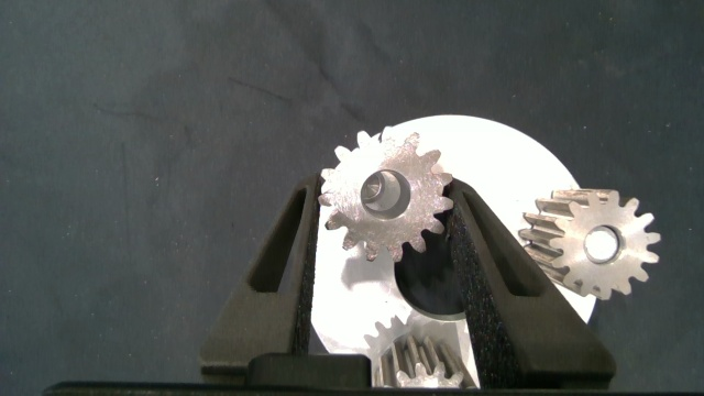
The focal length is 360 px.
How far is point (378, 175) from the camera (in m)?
0.110
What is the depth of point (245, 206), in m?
0.173
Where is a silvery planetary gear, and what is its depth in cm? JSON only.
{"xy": [583, 215], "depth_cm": 13.9}
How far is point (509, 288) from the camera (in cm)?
8.6
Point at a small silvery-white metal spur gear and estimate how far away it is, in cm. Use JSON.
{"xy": [375, 193], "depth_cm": 11.0}
